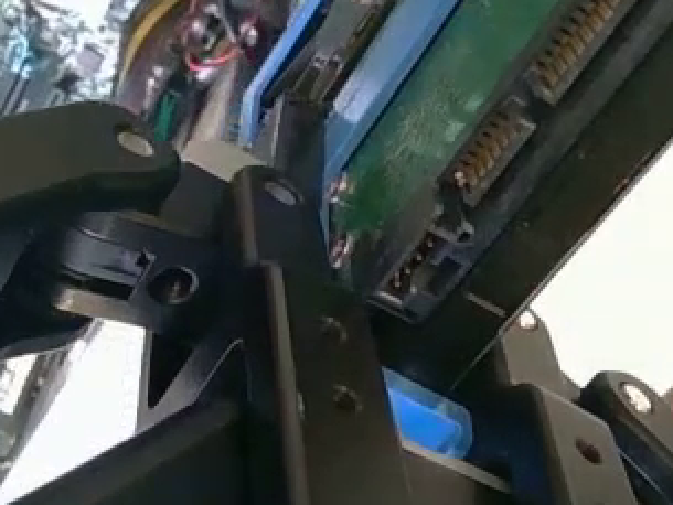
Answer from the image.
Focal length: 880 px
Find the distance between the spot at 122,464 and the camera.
76 millimetres from the camera.

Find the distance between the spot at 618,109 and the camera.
100 millimetres from the camera.

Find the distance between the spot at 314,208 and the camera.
117 millimetres from the camera.

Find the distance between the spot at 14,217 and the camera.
88 millimetres from the camera.

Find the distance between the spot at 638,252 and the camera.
562 millimetres from the camera.

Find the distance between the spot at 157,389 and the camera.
111 millimetres from the camera.

